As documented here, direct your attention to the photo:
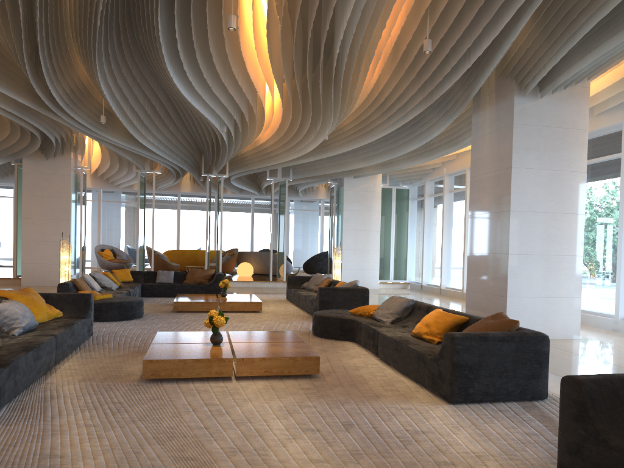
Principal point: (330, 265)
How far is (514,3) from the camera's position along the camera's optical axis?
16.6ft

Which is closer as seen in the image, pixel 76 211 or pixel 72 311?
pixel 72 311

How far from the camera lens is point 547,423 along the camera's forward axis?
13.0 ft

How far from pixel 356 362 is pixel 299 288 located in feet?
22.1

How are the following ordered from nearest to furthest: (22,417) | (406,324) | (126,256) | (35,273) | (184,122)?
(22,417) → (406,324) → (184,122) → (35,273) → (126,256)

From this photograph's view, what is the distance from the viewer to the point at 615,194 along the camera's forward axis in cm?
942

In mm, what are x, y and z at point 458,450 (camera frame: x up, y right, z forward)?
(-1157, 800, 3383)

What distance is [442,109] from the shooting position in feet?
31.2

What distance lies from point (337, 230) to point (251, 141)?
16.4 feet

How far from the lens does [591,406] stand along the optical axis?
2.84 metres

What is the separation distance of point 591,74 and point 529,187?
66.9 inches

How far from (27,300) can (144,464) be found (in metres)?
4.15

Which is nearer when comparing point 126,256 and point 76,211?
point 76,211

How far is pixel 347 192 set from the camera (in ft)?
56.1

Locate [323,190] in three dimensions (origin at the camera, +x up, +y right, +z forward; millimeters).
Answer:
(3353, -307, 24236)

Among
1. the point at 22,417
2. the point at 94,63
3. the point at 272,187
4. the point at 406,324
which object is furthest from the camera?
the point at 272,187

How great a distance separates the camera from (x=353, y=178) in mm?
17142

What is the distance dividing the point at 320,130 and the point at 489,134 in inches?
166

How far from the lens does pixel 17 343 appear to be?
191 inches

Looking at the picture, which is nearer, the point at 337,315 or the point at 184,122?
the point at 337,315

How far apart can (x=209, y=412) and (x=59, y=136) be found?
1100 cm

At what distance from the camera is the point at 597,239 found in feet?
32.2

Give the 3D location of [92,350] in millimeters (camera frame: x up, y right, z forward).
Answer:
(-980, -2725, 6192)
